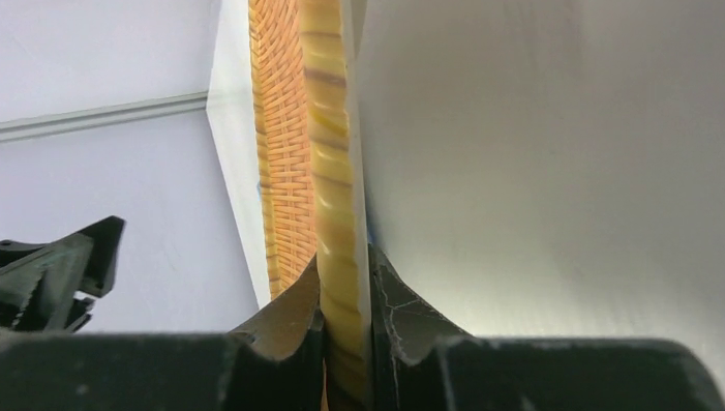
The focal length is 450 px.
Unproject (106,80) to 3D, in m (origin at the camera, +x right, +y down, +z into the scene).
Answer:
(-0.418, -0.204, 0.714)

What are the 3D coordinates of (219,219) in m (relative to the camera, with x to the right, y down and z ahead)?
(-0.297, 0.030, 0.925)

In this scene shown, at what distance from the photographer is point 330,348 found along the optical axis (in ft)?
0.282

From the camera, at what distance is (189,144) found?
0.913 metres

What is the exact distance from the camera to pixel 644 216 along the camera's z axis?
115mm

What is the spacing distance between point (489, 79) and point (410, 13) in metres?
0.054

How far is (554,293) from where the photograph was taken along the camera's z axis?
149 millimetres

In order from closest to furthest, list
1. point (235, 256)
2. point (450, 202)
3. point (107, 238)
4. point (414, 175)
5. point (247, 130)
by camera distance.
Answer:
1. point (450, 202)
2. point (414, 175)
3. point (107, 238)
4. point (247, 130)
5. point (235, 256)

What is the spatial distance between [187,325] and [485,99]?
873mm

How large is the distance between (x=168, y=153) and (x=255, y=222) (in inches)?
13.07

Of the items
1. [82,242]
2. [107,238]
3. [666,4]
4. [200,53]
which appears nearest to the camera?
[666,4]

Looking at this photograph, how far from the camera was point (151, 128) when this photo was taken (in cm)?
88.7

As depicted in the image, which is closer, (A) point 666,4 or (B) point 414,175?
(A) point 666,4

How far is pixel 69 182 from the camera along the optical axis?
32.44 inches

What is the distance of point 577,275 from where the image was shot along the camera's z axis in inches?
5.48

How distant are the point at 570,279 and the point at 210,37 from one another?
0.657 m

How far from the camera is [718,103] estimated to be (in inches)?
3.69

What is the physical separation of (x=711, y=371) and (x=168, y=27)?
0.664m

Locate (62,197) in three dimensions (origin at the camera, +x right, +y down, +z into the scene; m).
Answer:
(-0.560, -0.016, 0.818)

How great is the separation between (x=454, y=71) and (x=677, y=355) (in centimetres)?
14.8

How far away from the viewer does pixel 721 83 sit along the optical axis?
9.3 cm

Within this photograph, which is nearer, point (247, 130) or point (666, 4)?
point (666, 4)
